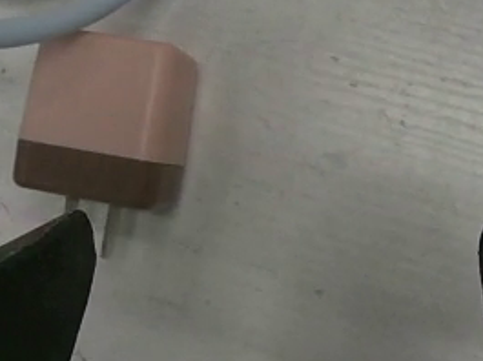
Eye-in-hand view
check: width of the tan plug block < 1.2 in? Write 1 for yes and 0 for no.

0

